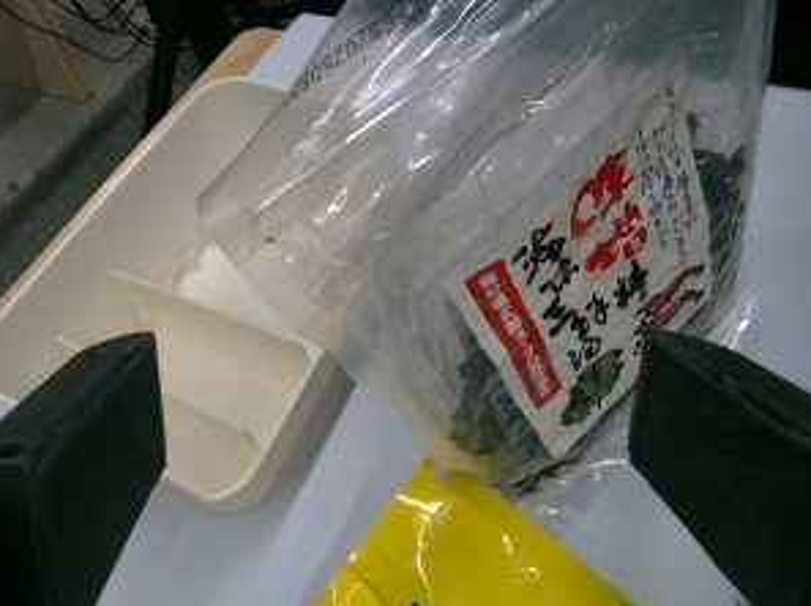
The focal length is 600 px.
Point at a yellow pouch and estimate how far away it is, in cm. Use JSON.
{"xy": [457, 580], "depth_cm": 26.7}
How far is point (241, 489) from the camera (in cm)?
27.5
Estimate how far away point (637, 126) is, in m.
0.176
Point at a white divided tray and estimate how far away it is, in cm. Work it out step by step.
Pixel: (274, 372)
Opposite edges: (89, 205), (332, 403)
Apparent size = sqrt((332 - 89)^2 + (403 - 205)^2) = 313 px
Physical size ≈ 17.3 cm
Distance = focal length * physical size / apparent size = 600 * 17.3 / 313 = 33.2 cm
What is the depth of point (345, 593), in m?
0.273
